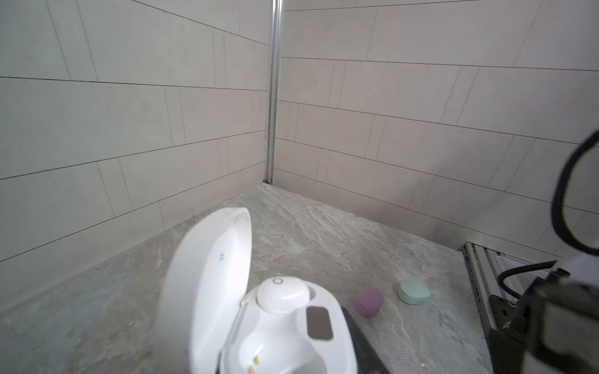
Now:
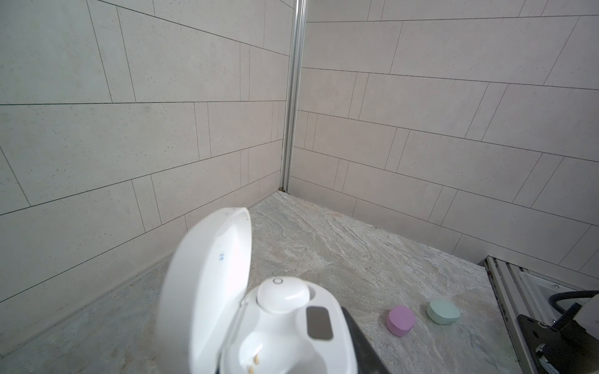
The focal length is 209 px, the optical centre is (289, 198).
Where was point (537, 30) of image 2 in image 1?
[504, 12]
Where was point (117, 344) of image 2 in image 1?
[75, 325]
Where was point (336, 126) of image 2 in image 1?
[317, 115]
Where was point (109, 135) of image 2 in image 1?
[69, 114]
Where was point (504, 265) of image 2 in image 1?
[482, 250]
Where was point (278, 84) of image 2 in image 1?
[257, 74]
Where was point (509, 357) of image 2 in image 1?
[477, 334]
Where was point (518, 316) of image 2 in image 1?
[490, 296]
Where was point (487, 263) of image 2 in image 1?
[465, 248]
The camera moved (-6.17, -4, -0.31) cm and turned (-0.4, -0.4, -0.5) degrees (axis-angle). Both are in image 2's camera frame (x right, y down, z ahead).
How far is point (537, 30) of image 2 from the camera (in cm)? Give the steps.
Match in image 1: (504, 12)
Lens distortion: small, but non-square pixels can throw off triangulation
Depth ≈ 45.9 cm
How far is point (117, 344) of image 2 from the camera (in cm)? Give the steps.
Match in image 1: (75, 325)
Lens distortion: small, but non-square pixels can throw off triangulation
Depth ≈ 34.5 cm
